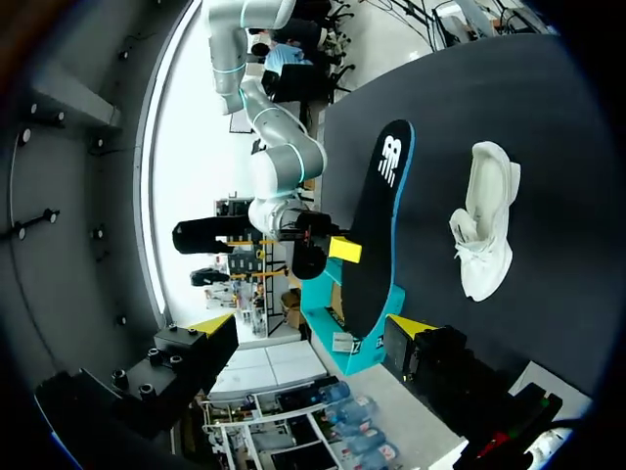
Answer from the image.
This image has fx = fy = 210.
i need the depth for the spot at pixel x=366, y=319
222 mm
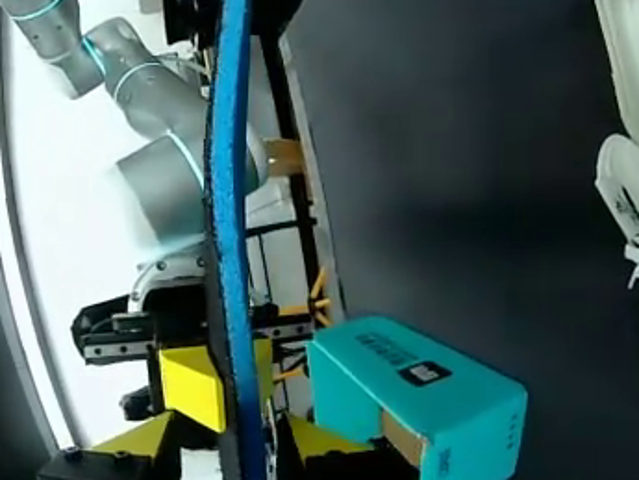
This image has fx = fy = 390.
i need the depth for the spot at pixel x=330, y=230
935 mm
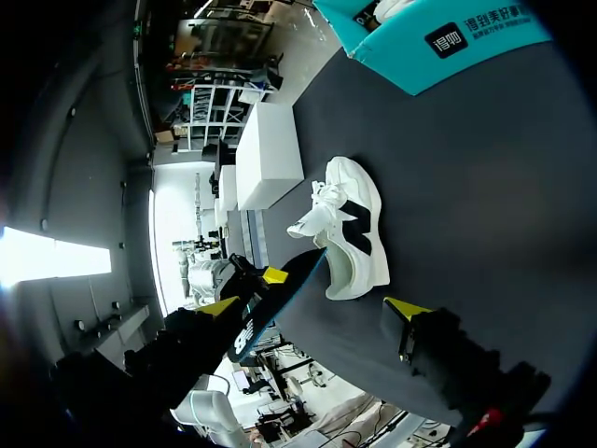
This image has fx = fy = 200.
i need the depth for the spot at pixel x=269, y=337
2075 mm
